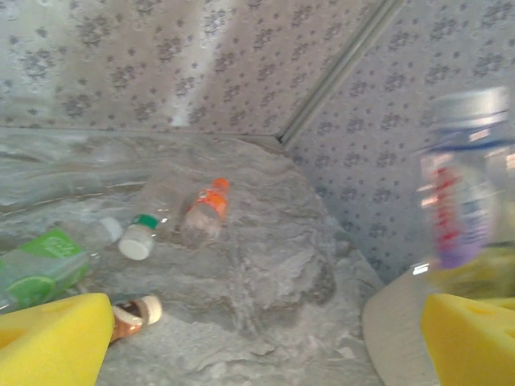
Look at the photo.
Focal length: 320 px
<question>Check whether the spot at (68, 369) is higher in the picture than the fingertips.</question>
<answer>No.</answer>
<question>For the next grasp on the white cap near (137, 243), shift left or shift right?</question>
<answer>Left.</answer>
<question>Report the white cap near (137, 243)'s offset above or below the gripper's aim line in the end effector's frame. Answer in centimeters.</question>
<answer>Move 15.3 cm down.</answer>
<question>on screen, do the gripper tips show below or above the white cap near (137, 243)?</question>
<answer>In the photo, the gripper tips are below the white cap near (137, 243).</answer>
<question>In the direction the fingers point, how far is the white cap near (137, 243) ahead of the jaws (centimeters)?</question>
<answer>Roughly 25.6 cm ahead of the tips.</answer>
